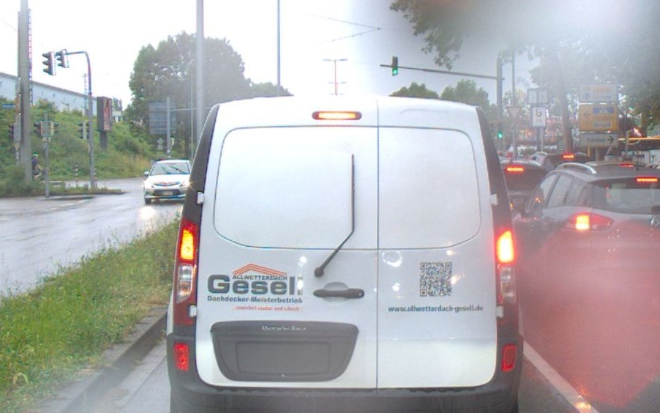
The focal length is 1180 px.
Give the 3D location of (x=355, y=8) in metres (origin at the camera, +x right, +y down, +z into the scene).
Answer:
(0.12, -0.88, 5.49)

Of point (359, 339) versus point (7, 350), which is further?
point (7, 350)

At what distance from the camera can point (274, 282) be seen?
18.0 ft

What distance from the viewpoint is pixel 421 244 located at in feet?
18.0

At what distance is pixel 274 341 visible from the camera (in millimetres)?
5487

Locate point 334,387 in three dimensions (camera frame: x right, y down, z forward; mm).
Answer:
(18, 787, 5457)

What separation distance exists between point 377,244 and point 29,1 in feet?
163

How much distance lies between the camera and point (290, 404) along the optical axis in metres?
5.43

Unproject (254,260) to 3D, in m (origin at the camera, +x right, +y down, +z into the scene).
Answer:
(-0.35, 0.24, 5.49)

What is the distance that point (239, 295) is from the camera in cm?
554

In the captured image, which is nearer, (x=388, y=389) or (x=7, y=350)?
(x=388, y=389)

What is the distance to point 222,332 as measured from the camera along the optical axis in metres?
5.53

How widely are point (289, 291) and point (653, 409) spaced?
268 inches

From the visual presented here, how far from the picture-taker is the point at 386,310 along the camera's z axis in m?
5.48

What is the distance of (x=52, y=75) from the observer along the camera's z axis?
2378 inches

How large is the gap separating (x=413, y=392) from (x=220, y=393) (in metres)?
0.88

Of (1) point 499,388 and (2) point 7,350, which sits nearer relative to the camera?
(1) point 499,388

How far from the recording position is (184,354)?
17.5ft

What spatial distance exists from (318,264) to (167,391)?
0.87 m

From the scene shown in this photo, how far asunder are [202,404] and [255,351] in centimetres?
32

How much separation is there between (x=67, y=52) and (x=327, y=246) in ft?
180
